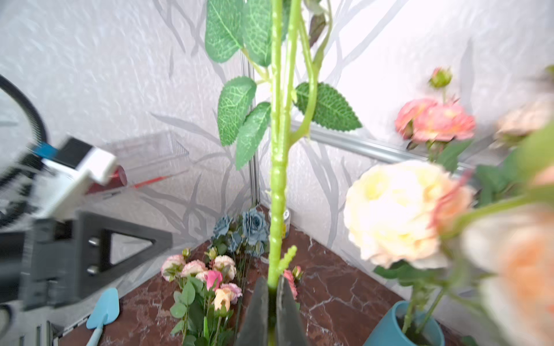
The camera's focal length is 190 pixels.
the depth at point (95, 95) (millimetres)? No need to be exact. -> 449
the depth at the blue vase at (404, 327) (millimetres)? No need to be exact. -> 323
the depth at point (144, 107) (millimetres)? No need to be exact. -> 527
